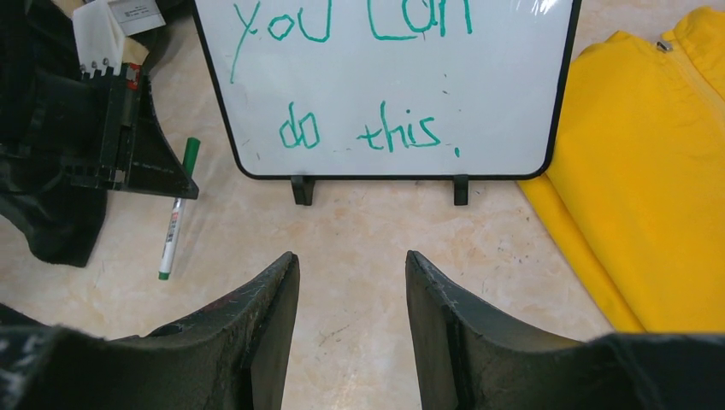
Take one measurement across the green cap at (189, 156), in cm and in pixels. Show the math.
Physical size ≈ 3.4 cm
Endpoints: (186, 171), (194, 137)
Apparent size = √((194 - 186)² + (171 - 137)²) = 35 px
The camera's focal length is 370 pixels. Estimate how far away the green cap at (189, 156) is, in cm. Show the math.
Distance = focal length · physical size / apparent size = 370 · 3.4 / 35 = 35.9 cm
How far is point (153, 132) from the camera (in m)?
0.313
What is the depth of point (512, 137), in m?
0.314
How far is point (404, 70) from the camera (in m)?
0.301
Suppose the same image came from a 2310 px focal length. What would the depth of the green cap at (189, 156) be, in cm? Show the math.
Distance = focal length · physical size / apparent size = 2310 · 3.4 / 35 = 224.4 cm
